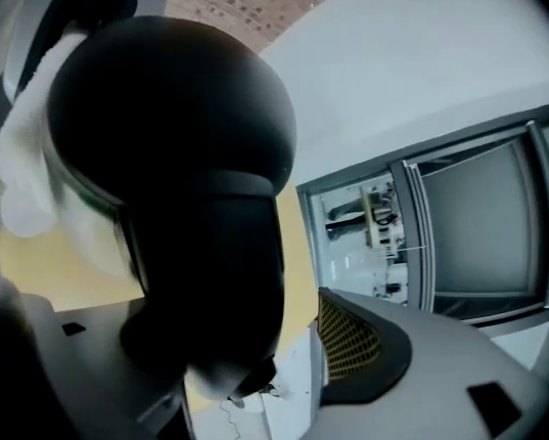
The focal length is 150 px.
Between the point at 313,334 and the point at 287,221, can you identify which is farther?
the point at 313,334

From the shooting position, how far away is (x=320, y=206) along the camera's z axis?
133.7cm

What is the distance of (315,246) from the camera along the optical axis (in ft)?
3.583

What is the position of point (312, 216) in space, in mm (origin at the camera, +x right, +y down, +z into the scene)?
(283, -26, 1150)

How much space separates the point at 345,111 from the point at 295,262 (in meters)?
0.630

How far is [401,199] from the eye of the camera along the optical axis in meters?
0.652

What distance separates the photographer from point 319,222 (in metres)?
1.250

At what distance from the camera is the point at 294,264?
417 millimetres

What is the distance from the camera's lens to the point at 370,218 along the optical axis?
1.535 meters

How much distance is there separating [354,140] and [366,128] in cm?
7.3

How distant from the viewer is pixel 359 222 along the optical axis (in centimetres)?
165.8

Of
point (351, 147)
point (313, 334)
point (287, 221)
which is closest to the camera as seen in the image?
point (287, 221)

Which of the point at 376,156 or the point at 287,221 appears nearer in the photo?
the point at 287,221

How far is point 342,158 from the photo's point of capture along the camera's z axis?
71.1 centimetres

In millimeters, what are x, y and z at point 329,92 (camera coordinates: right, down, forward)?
(265, -570, 565)

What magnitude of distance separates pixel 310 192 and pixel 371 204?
3.187 feet

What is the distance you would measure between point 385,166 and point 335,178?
11.36 inches
